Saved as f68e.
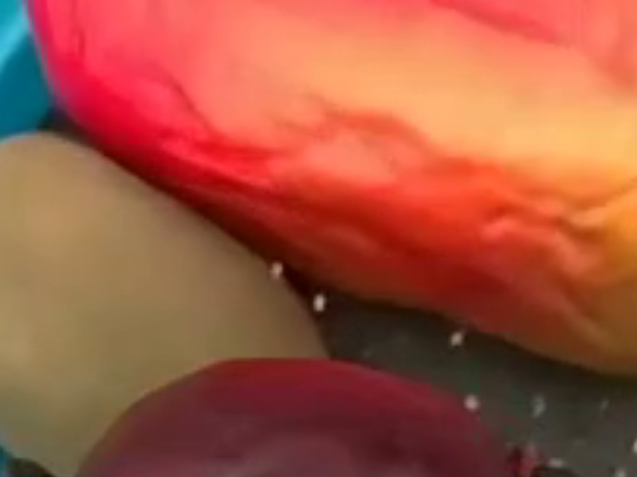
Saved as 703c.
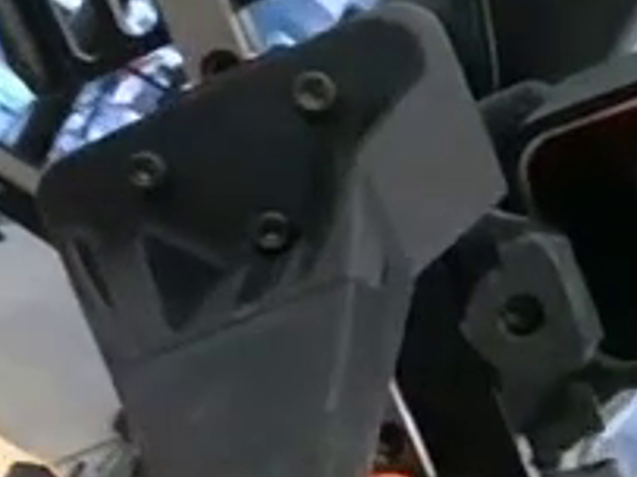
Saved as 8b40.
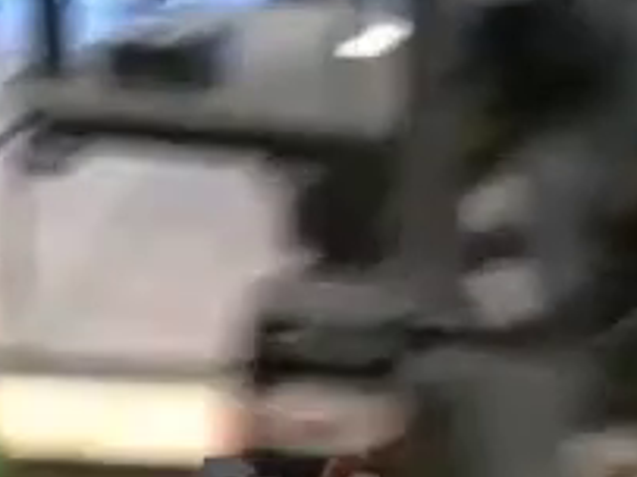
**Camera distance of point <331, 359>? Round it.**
~20 cm.

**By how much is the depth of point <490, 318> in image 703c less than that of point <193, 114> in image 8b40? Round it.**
84 cm.

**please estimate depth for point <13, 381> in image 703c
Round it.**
~312 cm.

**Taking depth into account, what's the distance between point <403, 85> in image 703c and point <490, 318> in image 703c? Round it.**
~4 cm.

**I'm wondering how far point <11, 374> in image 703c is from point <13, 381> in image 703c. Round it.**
~6 cm.

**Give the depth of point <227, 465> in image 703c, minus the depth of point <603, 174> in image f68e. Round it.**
-4 cm.

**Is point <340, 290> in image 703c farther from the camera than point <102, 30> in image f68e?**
No.

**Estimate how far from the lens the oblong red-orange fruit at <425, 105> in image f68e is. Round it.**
~13 cm.

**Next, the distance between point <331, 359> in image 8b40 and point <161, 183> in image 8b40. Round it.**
~358 cm.

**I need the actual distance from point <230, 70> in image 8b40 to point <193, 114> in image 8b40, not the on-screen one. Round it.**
~14 cm.

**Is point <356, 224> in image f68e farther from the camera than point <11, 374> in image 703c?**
No.

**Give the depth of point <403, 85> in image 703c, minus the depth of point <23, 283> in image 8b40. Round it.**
-278 cm.

